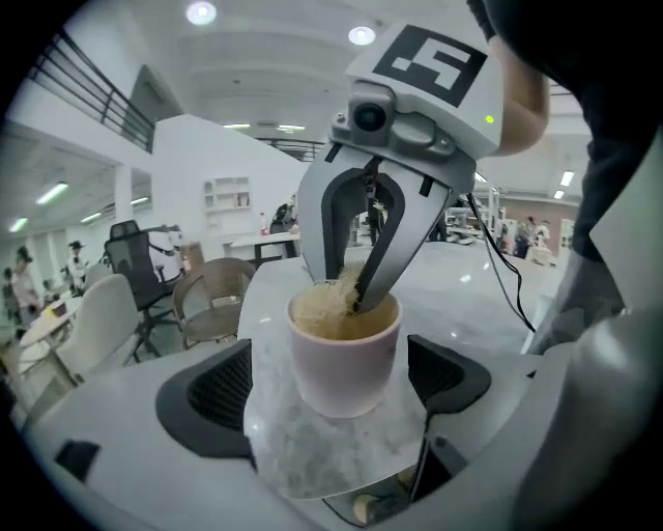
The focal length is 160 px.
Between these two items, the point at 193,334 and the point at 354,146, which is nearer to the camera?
the point at 354,146

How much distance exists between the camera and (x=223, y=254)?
2694mm

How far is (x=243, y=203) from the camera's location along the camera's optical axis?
2712 millimetres

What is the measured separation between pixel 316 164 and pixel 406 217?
0.08 metres

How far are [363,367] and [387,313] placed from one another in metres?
0.05

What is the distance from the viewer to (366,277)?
4.36 inches

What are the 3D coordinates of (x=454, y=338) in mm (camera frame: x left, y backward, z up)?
(-161, -167, -99)

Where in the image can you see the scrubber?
(323, 301)

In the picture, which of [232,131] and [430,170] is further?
[232,131]

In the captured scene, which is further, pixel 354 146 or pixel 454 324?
pixel 454 324

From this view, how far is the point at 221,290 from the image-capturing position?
918 millimetres

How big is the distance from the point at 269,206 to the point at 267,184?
47.4 centimetres

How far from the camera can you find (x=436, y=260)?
0.51 m

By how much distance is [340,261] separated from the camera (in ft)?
0.39

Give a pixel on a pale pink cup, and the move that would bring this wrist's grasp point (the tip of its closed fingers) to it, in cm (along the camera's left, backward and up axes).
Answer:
(345,357), offset (0.2, 4.3, 1.0)

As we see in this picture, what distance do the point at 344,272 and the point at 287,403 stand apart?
0.13 m

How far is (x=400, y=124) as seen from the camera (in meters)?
0.09

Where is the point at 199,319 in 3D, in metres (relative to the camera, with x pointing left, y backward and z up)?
(0.779, -0.720, -0.326)

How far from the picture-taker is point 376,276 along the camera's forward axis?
0.356 feet
